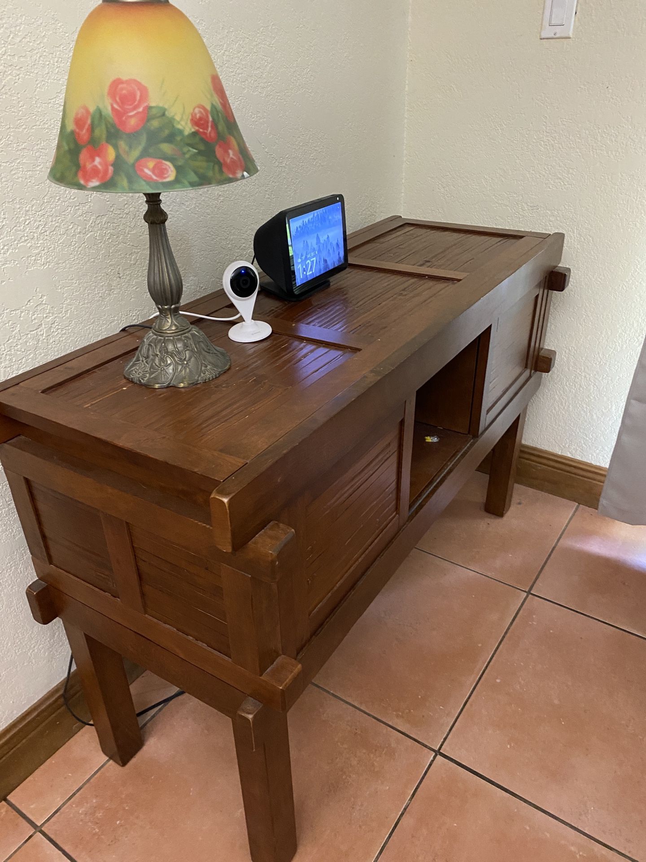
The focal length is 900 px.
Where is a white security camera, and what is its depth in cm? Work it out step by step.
Position in the image: (245, 301)
Edge pixels: (237, 260), (251, 340)
Apparent size = √((251 − 237)² + (340 − 260)²) = 81 px
Physical size ≈ 10.5 cm
Distance from the camera = focal length × physical size / apparent size = 900 × 10.5 / 81 = 116.7 cm
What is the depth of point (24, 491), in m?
1.108
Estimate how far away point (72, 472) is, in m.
1.017
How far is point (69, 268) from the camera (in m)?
1.164
